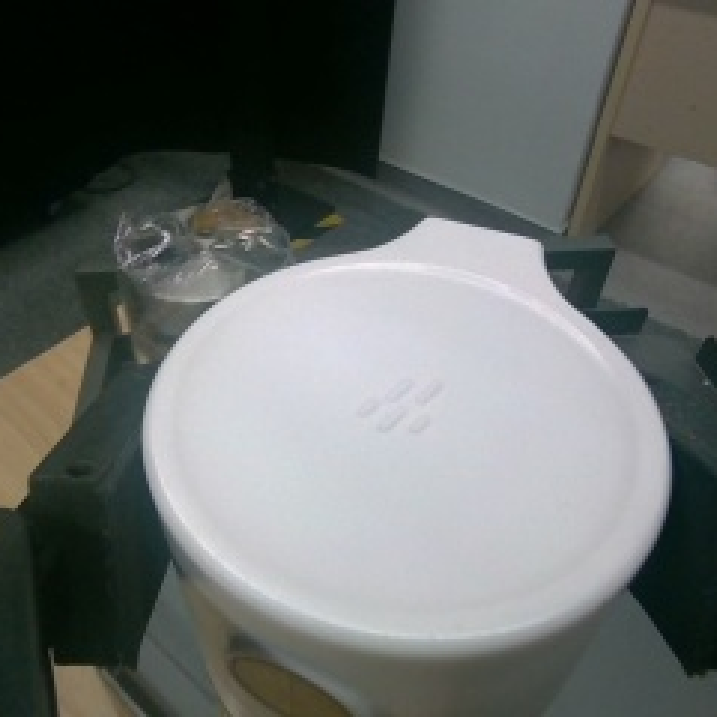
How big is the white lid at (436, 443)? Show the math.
Real size ≈ 6.0 cm
Edges: (172, 532), (637, 377)
Size in the image = √((637 − 172)² + (532 − 377)²) = 490 px
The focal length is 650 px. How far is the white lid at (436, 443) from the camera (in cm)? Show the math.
Depth = focal length × real size / size in the image = 650 × 6.0 / 490 = 8.0 cm
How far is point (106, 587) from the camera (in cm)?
7.4
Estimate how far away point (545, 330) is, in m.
0.089
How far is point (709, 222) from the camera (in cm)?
189.7
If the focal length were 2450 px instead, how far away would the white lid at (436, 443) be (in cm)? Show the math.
Depth = focal length × real size / size in the image = 2450 × 6.0 / 490 = 30.0 cm
